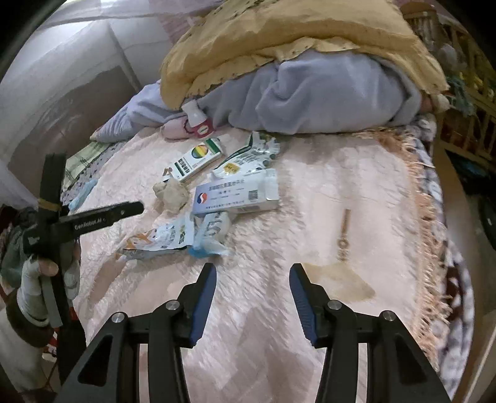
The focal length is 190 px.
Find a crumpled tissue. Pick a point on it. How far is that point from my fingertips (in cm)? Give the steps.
Where the fingertips would meet: pixel (251, 271), depth ≈ 12.9 cm
Crumpled tissue: pixel (174, 192), depth ≈ 29.5 cm
Forward = object depth − fingertip depth = 29.5 − 12.9 = 16.6 cm
Right of the fingertips ≈ -12.5 cm
Down from the fingertips ≈ -8.0 cm
Total distance = √(forward² + right² + down²) = √(16.6² + (-12.5)² + (-8.0)²) = 22.3 cm
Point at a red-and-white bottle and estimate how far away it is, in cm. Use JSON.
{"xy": [200, 122], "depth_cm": 42.6}
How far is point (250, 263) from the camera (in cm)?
20.1
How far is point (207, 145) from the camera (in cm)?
35.1
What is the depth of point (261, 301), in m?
0.166
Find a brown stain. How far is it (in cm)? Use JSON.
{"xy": [341, 282], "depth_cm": 14.9}
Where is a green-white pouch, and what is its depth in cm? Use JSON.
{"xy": [248, 158], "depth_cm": 29.7}
